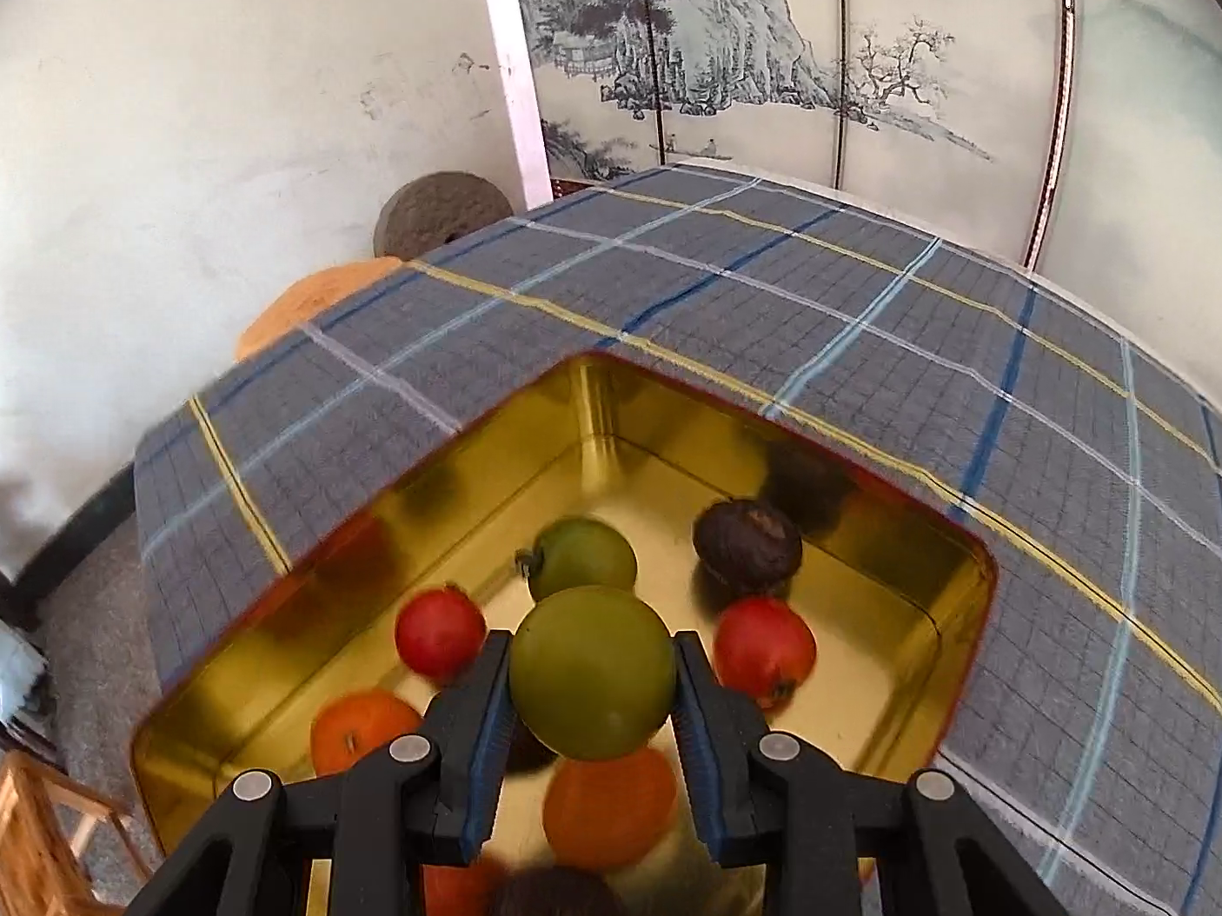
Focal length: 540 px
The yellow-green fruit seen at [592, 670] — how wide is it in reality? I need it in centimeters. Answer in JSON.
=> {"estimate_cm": 3.1}
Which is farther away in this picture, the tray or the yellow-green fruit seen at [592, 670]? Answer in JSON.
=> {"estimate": "tray"}
